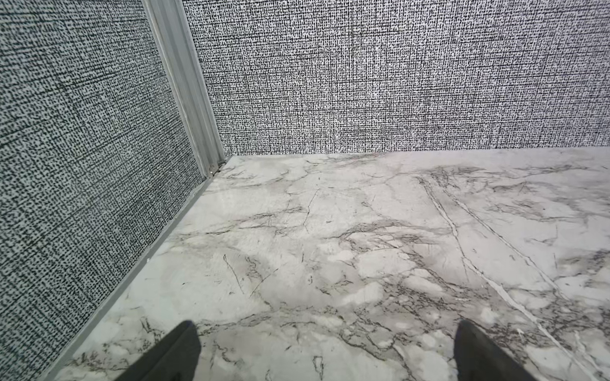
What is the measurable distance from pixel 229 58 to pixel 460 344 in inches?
19.72

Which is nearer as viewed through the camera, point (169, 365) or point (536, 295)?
point (169, 365)

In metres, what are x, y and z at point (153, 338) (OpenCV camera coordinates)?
(-0.129, 0.118, 0.236)

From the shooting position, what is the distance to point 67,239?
0.302 m

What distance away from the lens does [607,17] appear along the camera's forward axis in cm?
35.4

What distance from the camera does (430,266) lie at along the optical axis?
0.257m

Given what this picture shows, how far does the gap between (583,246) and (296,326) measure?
0.985 ft

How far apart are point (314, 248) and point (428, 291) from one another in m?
0.121

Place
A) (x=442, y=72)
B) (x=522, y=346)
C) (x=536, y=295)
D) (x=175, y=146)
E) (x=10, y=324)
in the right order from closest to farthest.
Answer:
(x=522, y=346) < (x=536, y=295) < (x=10, y=324) < (x=442, y=72) < (x=175, y=146)

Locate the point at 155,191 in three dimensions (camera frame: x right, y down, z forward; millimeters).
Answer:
(-231, 1, 425)

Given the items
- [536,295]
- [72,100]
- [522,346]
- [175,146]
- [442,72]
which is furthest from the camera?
[175,146]

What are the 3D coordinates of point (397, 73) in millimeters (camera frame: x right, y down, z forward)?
(160, -188, 437)

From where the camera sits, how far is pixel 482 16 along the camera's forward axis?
0.379 meters

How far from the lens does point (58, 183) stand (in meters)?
0.296

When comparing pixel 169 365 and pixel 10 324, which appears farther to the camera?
pixel 10 324

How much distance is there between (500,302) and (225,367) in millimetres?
235

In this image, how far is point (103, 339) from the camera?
240mm

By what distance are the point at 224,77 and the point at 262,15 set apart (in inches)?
4.81

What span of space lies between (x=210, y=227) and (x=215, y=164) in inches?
8.88

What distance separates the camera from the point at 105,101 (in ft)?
1.138

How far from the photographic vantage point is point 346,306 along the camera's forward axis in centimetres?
23.6

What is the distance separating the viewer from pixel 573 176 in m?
0.345

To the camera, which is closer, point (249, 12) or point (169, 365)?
point (169, 365)
